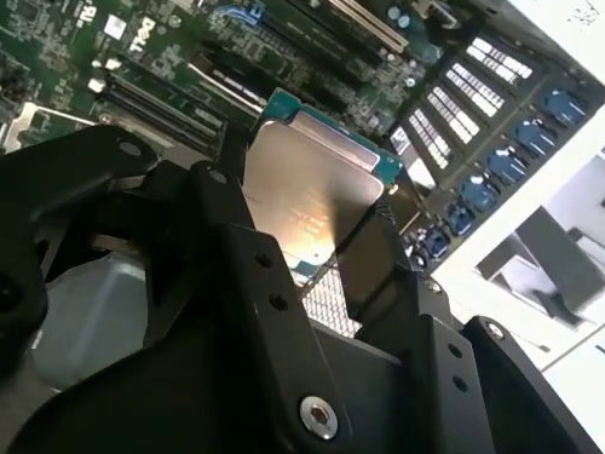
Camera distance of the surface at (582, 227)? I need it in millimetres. Approx. 462 mm
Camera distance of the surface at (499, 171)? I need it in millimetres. Approx. 260 mm
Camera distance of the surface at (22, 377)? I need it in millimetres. Approx. 62 mm
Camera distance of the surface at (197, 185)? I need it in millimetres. Approx. 102 mm
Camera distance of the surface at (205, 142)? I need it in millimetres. Approx. 369 mm
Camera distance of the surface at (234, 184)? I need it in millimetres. Approx. 109 mm
